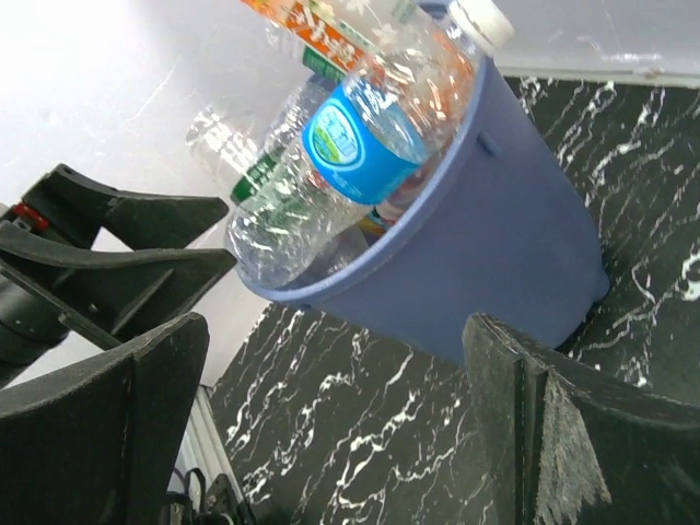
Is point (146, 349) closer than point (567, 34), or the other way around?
point (146, 349)

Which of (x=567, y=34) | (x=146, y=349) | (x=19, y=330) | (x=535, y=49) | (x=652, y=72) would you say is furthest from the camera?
(x=535, y=49)

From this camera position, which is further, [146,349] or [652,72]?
[652,72]

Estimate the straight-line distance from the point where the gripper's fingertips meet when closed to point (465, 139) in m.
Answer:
0.150

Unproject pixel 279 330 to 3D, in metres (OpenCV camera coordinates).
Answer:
(-0.117, 0.114, 0.791)

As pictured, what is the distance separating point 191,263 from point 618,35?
0.505m

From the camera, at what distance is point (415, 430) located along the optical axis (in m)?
0.518

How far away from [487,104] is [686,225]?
0.884 feet

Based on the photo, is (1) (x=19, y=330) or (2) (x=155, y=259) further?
(1) (x=19, y=330)

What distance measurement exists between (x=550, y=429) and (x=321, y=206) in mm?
224

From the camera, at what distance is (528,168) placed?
307 millimetres

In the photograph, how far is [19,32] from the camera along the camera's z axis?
592mm

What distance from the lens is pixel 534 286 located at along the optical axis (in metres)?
0.353

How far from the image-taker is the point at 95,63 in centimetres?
64.2

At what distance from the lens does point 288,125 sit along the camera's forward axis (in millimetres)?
338

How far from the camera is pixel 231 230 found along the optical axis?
330 millimetres

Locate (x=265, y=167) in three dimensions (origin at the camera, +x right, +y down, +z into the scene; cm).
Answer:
(-6.3, -7.1, 35.7)

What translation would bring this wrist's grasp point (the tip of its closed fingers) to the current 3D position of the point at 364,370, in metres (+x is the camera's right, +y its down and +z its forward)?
(0.024, 0.121, 0.463)

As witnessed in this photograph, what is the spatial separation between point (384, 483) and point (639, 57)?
0.543 m

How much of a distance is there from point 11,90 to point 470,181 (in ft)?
2.064

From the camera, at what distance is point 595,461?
0.223 ft

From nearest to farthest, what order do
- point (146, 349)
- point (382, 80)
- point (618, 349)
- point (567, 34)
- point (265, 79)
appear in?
point (146, 349)
point (382, 80)
point (618, 349)
point (567, 34)
point (265, 79)

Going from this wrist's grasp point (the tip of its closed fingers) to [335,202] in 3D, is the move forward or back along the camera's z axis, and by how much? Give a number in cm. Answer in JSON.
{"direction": "forward", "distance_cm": 14.0}

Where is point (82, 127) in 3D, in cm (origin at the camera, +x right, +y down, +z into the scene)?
(-37.0, -18.7, 66.1)

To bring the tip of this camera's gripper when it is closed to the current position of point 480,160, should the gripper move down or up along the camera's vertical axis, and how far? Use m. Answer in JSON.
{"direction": "up", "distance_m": 0.077}

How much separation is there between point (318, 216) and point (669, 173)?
356 millimetres

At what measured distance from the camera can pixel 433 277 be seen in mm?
296
